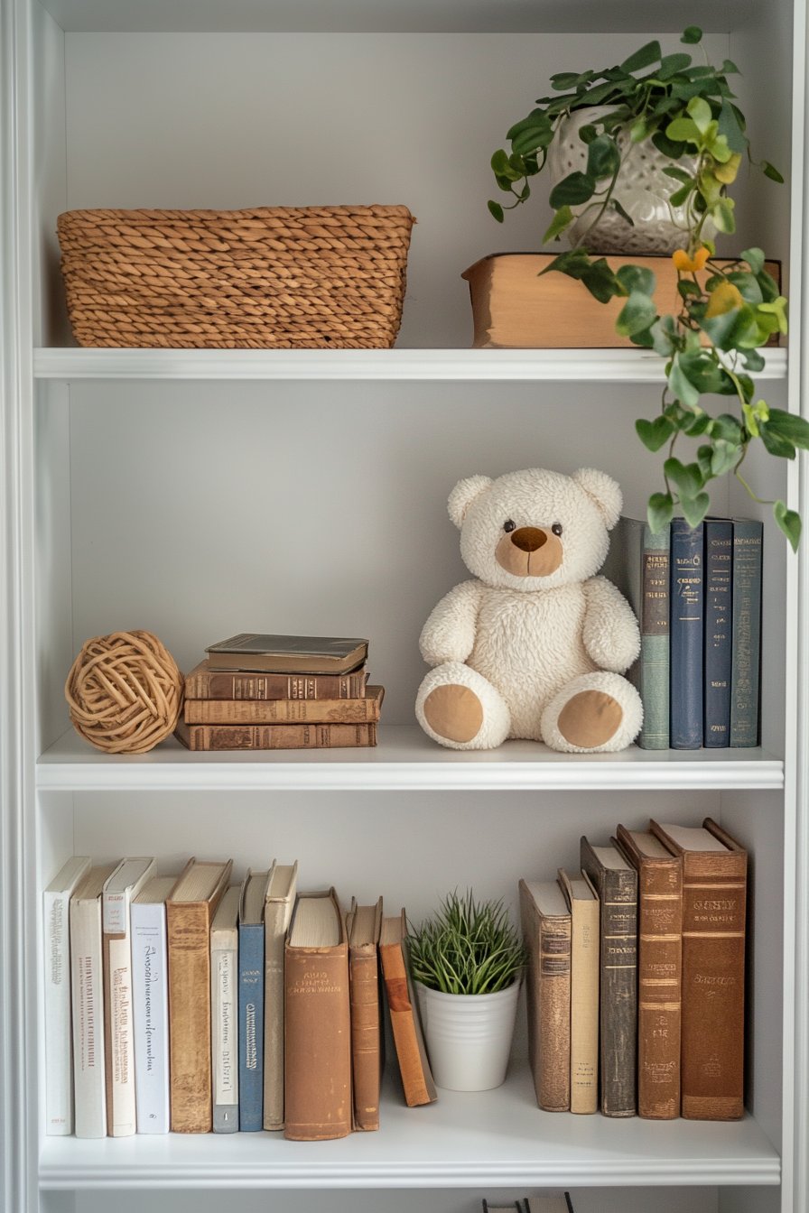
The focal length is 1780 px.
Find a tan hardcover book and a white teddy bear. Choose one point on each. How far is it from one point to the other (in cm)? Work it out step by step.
Tan hardcover book: at (555, 303), depth ≈ 140.9 cm
White teddy bear: at (533, 619), depth ≈ 151.1 cm
Gap across the image ≈ 25.1 cm
Depth gap = 151.1 - 140.9 = 10.2 cm
Distance = √(gap across the image² + depth gap²) = √(25.1² + 10.2²) = 27.1 cm
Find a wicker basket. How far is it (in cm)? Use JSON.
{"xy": [237, 277], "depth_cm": 140.0}
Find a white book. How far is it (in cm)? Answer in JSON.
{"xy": [60, 996], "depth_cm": 145.8}
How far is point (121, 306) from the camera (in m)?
1.410
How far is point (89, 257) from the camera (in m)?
1.402
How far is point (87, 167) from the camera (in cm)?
156.8
